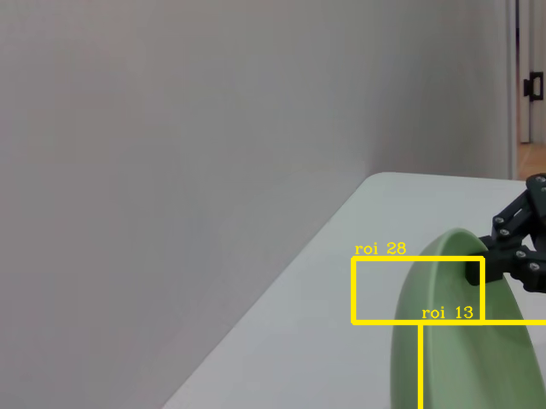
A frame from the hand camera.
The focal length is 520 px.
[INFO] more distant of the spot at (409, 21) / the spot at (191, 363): The spot at (409, 21).
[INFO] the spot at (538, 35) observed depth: 206.9 centimeters.
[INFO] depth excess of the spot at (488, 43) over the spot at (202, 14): 72.1 centimeters.
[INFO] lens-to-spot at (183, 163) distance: 45.8 centimeters.
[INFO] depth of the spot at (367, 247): 60.2 centimeters.
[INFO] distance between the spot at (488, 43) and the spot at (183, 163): 97.3 centimeters.
